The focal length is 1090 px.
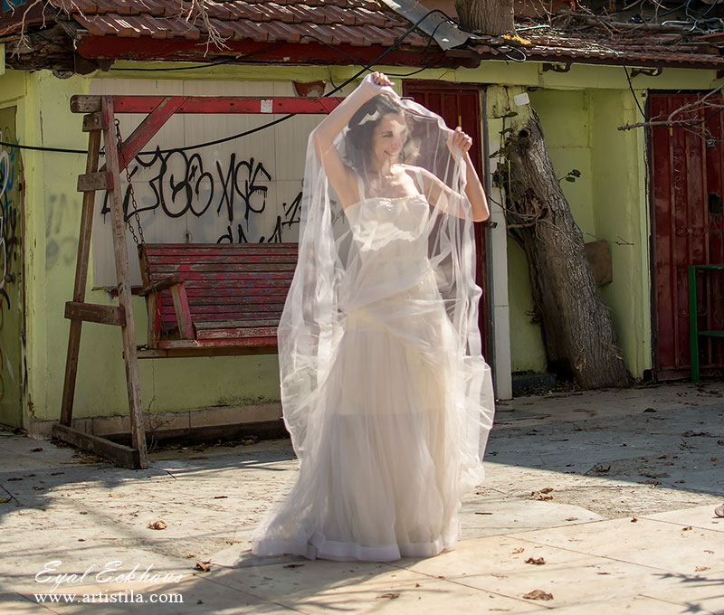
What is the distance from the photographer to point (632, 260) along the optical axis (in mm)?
11359

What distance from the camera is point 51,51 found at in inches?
328

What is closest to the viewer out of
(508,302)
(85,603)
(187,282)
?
(85,603)

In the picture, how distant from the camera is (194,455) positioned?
322 inches

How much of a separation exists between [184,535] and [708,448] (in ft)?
13.3

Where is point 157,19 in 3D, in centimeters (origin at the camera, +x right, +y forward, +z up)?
(-159, 846, 223)

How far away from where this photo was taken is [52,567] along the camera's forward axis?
4883 mm

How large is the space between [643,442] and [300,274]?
3805 millimetres

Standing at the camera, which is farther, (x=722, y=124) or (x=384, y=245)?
(x=722, y=124)

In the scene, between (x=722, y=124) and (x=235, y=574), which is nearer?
(x=235, y=574)

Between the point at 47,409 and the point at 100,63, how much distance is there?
2.73 metres

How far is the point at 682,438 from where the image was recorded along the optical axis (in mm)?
8250

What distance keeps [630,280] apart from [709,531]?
6.25m

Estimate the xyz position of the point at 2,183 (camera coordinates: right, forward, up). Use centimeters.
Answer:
(-304, 922, 105)

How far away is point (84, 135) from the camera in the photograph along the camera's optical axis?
8.76 meters

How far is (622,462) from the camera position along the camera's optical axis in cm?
736

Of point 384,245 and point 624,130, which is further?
point 624,130

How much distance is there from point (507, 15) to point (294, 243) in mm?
3289

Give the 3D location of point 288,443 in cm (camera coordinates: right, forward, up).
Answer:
(-58, 856, -107)

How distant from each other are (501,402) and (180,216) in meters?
3.55

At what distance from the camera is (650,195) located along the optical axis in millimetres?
11375

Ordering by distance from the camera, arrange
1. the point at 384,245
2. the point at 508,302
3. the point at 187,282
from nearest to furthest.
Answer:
the point at 384,245, the point at 187,282, the point at 508,302

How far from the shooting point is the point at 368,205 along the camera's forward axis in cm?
520
